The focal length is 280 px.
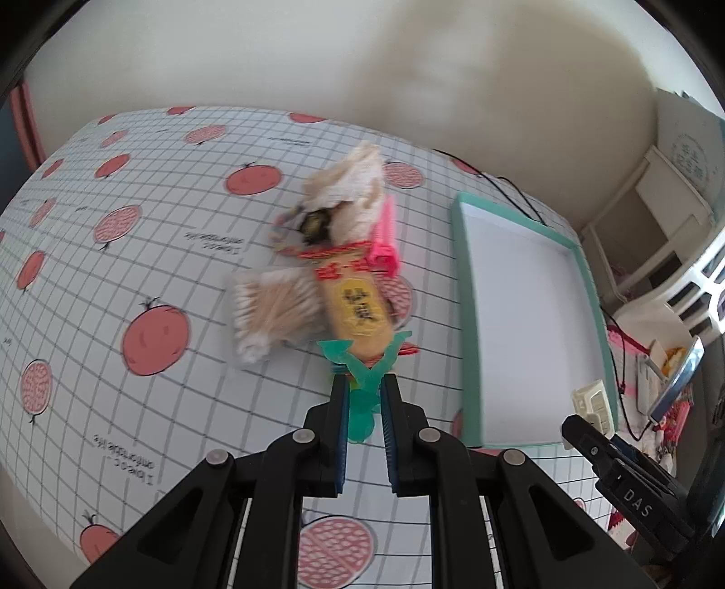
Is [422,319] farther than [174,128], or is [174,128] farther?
[174,128]

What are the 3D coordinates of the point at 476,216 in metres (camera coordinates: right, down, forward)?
(0.154, -0.129, 0.336)

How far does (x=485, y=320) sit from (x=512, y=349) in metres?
0.042

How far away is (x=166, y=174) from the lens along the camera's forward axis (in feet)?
0.894

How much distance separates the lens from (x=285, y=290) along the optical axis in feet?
0.656

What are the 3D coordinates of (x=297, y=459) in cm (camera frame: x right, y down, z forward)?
(-1.7, 3.9, 6.5)

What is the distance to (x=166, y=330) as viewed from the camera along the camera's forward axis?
190mm

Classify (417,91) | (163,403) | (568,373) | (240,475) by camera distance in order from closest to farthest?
1. (240,475)
2. (163,403)
3. (568,373)
4. (417,91)

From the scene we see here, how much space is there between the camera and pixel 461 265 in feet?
0.900

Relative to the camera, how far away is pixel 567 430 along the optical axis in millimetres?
142

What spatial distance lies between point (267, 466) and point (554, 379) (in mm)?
304

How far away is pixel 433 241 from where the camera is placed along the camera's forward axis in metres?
0.302

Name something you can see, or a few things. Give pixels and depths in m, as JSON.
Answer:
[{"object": "pink comb", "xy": [385, 235], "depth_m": 0.256}, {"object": "yellow snack packet", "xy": [358, 307], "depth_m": 0.179}, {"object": "small green clip", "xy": [366, 381], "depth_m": 0.124}, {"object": "crumpled white cloth", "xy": [349, 185], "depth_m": 0.183}, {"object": "desk", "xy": [136, 217], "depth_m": 0.233}]

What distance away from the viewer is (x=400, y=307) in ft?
0.819

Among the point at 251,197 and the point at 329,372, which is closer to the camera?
the point at 329,372

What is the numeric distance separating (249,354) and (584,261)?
0.455 metres

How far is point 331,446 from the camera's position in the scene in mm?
73

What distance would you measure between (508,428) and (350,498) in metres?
0.152
